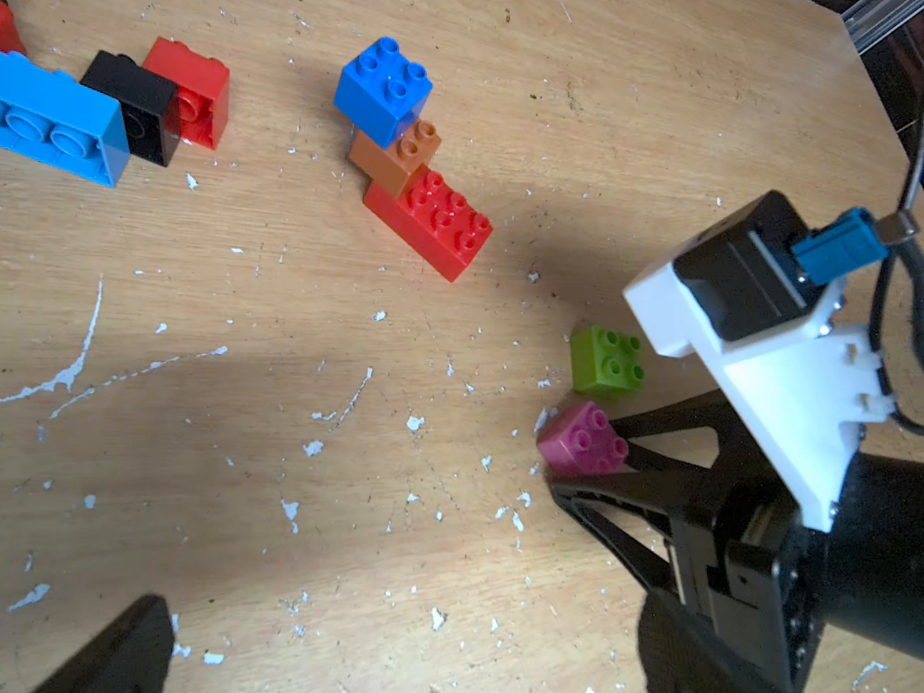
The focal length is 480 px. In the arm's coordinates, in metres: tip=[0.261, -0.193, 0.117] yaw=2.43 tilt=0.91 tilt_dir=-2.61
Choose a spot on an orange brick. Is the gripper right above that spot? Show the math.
Orange brick: at (394, 163)
Spot straight below the gripper: (288, 583)
Offset right in the picture ≈ 0.030 m
Offset up in the picture ≈ 0.171 m
Picture right, in the arm's axes = (cos(yaw), sin(yaw)) = (cos(2.43), sin(2.43)) = (-0.757, 0.653)
Picture up, in the arm's axes = (-sin(yaw), cos(yaw)) = (-0.653, -0.757)
Move = offset right × picture right + offset up × picture up = 0.030 × (-0.757, 0.653) + 0.171 × (-0.653, -0.757) = (-0.134, -0.110) m
Target = tip + move = (0.261, -0.193) + (-0.134, -0.110) = (0.127, -0.303) m
Length of the move = √((-0.134)² + (-0.110)²) = 0.173 m
Lined up (within 0.02 m)? 0.173 ≥ 0.02, so no
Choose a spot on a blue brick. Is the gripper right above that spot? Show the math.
Blue brick: at (28, 109)
Spot straight below the gripper: (288, 583)
Offset right in the picture ≈ -0.115 m
Offset up in the picture ≈ 0.157 m
Picture right, in the arm's axes = (cos(yaw), sin(yaw)) = (cos(2.43), sin(2.43)) = (-0.757, 0.653)
Picture up, in the arm's axes = (-sin(yaw), cos(yaw)) = (-0.653, -0.757)
Move = offset right × picture right + offset up × picture up = -0.115 × (-0.757, 0.653) + 0.157 × (-0.653, -0.757) = (-0.015, -0.194) m
Target = tip + move = (0.261, -0.193) + (-0.015, -0.194) = (0.246, -0.387) m
Length of the move = √((-0.015)² + (-0.194)²) = 0.195 m
Lined up (within 0.02 m)? 0.195 ≥ 0.02, so no
